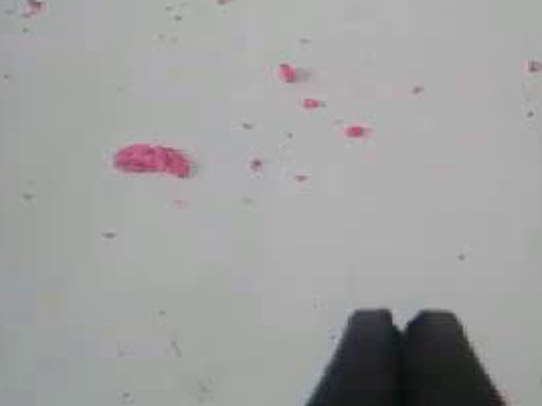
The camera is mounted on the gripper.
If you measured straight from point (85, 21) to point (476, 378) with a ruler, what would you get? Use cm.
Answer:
32.7 cm.
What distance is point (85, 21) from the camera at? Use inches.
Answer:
15.7 in.
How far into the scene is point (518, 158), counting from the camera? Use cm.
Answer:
30.8 cm.
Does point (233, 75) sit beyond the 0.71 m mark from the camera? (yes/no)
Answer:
No.
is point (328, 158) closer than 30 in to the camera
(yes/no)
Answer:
Yes.
